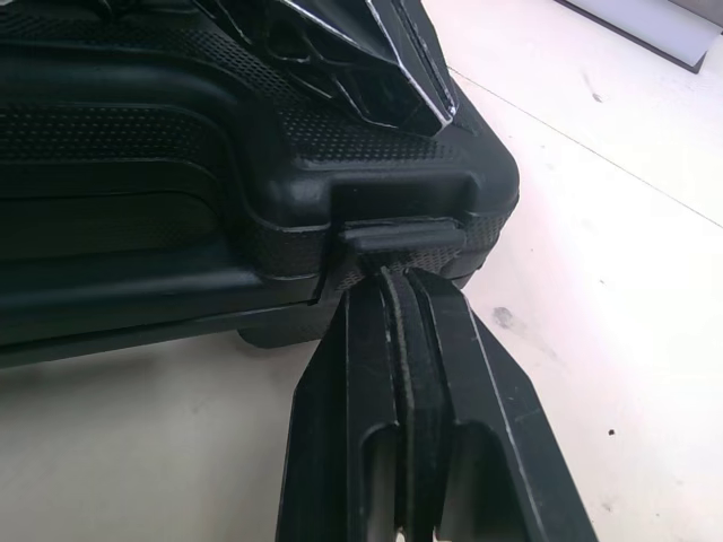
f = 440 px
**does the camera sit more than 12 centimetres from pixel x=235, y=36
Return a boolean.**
False

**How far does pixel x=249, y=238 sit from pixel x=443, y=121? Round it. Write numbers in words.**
Four centimetres.

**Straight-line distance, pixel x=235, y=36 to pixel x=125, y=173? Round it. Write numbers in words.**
Three centimetres.

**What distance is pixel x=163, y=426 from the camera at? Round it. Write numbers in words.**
Eleven centimetres.

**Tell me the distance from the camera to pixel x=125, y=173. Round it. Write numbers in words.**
Nine centimetres.

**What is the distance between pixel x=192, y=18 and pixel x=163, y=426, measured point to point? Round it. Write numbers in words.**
Nine centimetres.

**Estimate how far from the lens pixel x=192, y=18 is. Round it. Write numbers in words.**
Nine centimetres.

